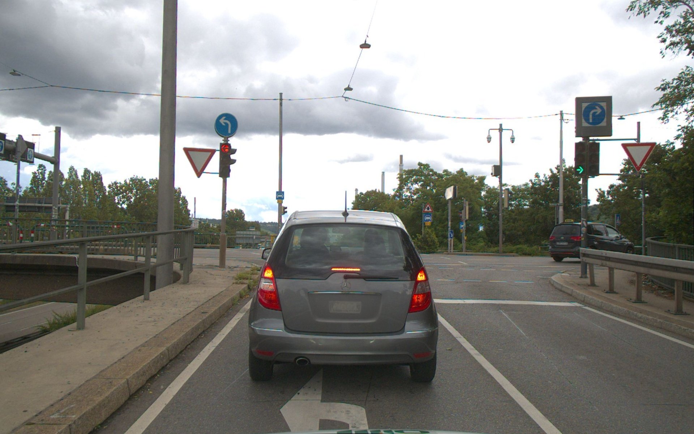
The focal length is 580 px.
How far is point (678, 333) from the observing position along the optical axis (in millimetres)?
8188

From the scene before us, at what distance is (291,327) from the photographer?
5.03m

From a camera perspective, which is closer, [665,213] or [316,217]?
[316,217]

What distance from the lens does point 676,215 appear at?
576 inches

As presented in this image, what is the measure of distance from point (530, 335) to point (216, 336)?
4.13 metres

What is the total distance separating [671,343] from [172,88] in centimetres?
952

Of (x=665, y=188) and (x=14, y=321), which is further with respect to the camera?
(x=14, y=321)

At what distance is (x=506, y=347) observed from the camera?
267 inches

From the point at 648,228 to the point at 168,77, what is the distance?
13.1m

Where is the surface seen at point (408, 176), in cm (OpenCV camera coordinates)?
(711, -447, 7384)

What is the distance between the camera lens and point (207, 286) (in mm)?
11132

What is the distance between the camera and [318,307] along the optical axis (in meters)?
5.03

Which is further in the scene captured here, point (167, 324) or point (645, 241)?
point (645, 241)

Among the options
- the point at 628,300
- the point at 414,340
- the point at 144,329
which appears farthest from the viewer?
the point at 628,300

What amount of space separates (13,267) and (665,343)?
1719 centimetres

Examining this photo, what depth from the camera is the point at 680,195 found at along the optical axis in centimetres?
1497

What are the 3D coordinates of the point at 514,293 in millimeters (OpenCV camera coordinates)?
(3448, 1637, 12454)

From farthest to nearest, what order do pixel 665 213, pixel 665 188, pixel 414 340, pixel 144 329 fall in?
pixel 665 213
pixel 665 188
pixel 144 329
pixel 414 340

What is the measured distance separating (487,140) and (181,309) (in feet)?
78.3

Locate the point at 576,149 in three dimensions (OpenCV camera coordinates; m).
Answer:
(5.95, -1.62, 15.53)

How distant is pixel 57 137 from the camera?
1605 inches

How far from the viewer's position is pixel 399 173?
76.7 meters

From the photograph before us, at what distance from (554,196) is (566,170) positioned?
2.76 meters
